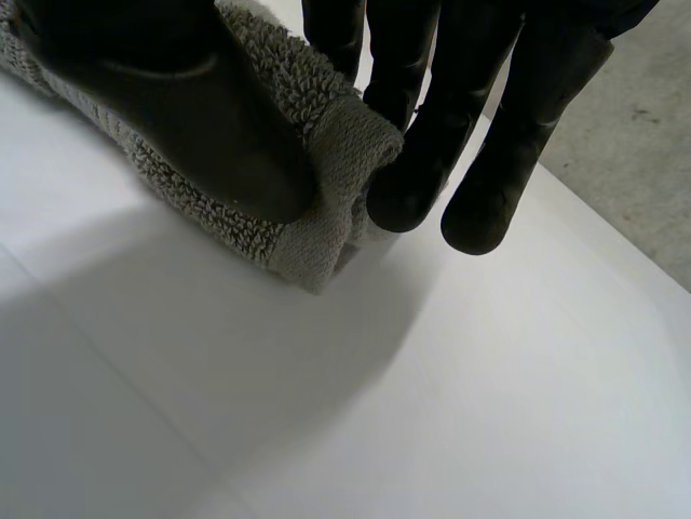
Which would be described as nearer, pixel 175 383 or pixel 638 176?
pixel 175 383

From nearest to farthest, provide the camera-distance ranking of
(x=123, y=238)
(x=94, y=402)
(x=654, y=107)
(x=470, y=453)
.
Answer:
1. (x=94, y=402)
2. (x=123, y=238)
3. (x=470, y=453)
4. (x=654, y=107)

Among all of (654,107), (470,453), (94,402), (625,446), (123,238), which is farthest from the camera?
(654,107)

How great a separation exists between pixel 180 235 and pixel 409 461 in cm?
10.0

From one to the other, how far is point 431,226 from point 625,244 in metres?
0.38

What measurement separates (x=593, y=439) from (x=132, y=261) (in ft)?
0.66

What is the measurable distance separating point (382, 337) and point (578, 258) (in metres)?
0.26

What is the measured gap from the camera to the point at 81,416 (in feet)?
0.30

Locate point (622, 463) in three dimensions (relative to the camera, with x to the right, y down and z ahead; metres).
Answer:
(0.127, 0.094, 0.191)

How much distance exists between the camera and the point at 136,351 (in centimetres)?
10.5

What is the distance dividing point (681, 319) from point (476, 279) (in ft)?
1.03

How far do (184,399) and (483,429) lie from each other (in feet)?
0.36

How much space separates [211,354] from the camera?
115 millimetres

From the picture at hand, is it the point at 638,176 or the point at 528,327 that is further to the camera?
the point at 638,176

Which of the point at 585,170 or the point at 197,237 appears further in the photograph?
the point at 585,170

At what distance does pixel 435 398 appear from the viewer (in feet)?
0.50

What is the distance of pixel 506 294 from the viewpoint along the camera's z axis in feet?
0.73

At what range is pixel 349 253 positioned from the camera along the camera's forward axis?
174 millimetres

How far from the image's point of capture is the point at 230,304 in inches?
5.00

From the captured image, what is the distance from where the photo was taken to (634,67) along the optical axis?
45.8cm

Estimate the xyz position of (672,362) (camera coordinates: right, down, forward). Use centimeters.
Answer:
(23.6, 7.6, 30.1)

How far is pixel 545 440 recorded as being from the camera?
0.564 feet

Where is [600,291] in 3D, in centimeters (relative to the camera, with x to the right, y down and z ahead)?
(19.6, 2.7, 31.9)
